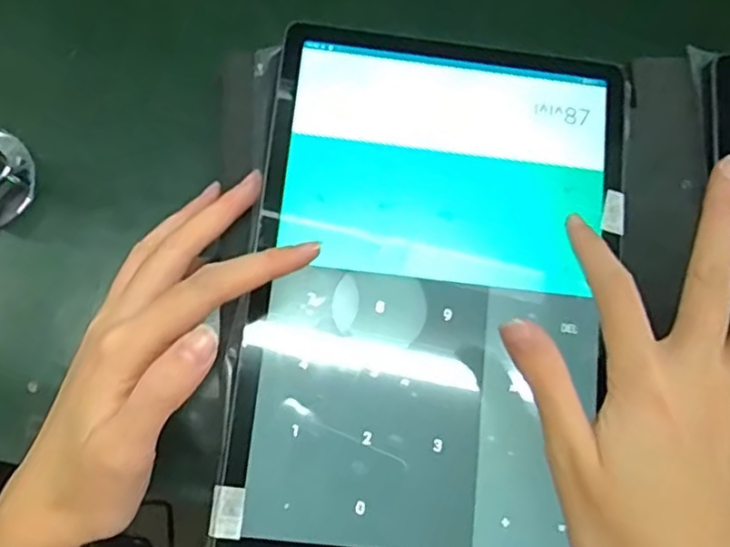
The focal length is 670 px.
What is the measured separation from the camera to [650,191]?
327 millimetres

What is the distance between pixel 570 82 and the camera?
0.33 metres

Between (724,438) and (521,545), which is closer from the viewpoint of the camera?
(724,438)

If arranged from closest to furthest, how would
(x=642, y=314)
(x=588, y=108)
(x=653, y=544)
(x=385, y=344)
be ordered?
1. (x=653, y=544)
2. (x=642, y=314)
3. (x=385, y=344)
4. (x=588, y=108)

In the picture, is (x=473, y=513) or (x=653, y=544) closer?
(x=653, y=544)

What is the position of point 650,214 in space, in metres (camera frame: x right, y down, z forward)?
(0.136, -0.028, 0.321)

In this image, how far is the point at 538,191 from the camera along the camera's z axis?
1.051 feet

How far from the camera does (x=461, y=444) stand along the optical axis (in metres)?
0.28

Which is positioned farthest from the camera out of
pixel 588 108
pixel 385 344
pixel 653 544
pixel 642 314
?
pixel 588 108

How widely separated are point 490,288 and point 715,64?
169mm

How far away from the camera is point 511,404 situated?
11.33 inches

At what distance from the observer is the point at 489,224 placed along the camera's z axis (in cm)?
31.7

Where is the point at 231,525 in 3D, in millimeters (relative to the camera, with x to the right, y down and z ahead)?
(-54, 102, 264)

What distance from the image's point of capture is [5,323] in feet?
1.01

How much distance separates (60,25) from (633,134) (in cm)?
29.7

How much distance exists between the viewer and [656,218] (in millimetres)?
320

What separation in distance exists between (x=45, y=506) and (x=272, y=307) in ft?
0.39

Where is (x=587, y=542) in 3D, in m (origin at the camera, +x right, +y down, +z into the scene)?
(0.084, 0.101, 0.245)

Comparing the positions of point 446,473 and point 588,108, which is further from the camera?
point 588,108

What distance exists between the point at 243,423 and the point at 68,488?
70 mm

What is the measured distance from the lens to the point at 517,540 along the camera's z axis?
10.74 inches

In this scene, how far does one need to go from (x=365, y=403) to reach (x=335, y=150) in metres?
0.12

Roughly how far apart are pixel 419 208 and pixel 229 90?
0.349 feet
